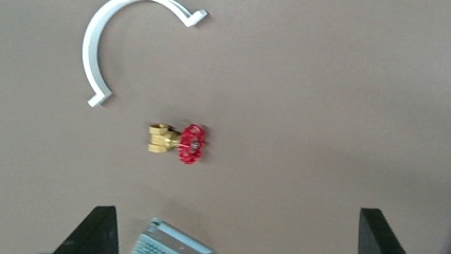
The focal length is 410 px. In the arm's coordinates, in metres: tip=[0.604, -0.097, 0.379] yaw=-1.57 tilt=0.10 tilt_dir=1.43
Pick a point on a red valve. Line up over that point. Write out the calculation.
Red valve: at (179, 141)
Going straight down, the gripper lands at: (285, 100)
Error right in the picture ≈ -0.140 m
Error up in the picture ≈ -0.050 m
Picture right, in the arm's axes = (cos(yaw), sin(yaw)) = (cos(-1.57), sin(-1.57)) = (0.001, -1.000)
Picture up, in the arm's axes = (-sin(yaw), cos(yaw)) = (1.000, 0.001)
Move = error right × picture right + error up × picture up = -0.140 × (0.001, -1.000) + (-0.050) × (1.000, 0.001) = (-0.050, 0.140) m
Target = tip + move = (0.604, -0.097) + (-0.050, 0.140) = (0.554, 0.043) m
Length of the move = √((-0.050)² + 0.140²) = 0.149 m
Lined up to begin with (within 0.02 m)? 0.149 ≥ 0.02, so no
